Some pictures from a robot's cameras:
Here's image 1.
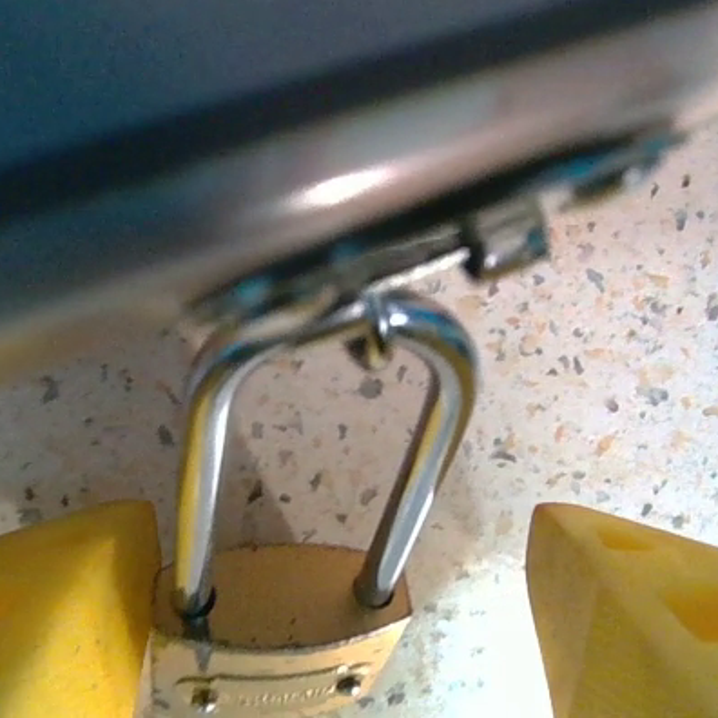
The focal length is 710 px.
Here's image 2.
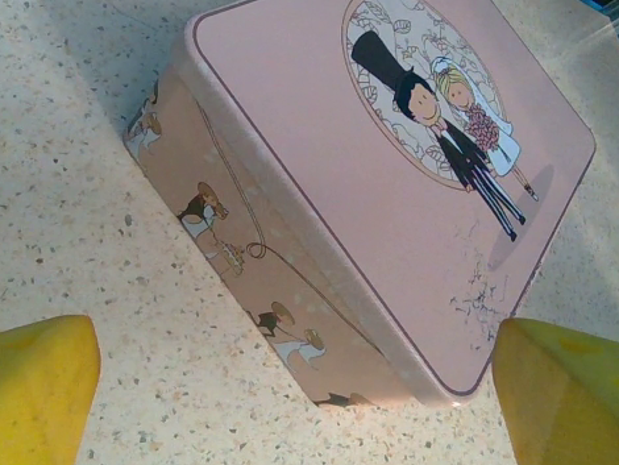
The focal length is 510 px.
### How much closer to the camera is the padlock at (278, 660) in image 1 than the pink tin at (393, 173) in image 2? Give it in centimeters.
13.7 cm.

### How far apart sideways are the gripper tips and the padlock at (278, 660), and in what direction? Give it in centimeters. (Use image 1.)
0.7 cm left.

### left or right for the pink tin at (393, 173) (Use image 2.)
Right.

